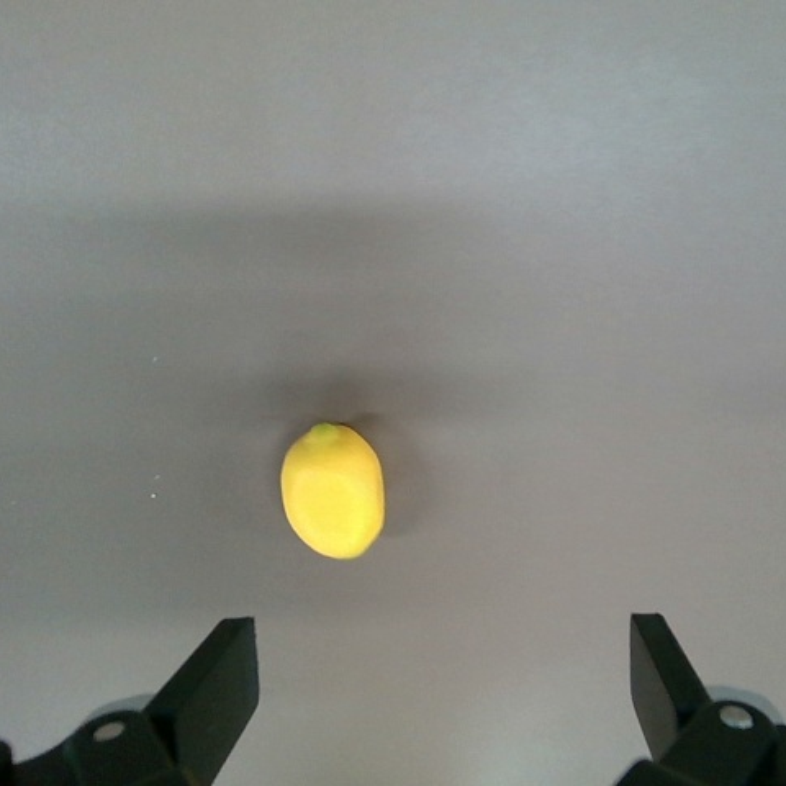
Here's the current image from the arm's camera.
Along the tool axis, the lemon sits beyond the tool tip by 22cm.
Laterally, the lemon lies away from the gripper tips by 8cm left.
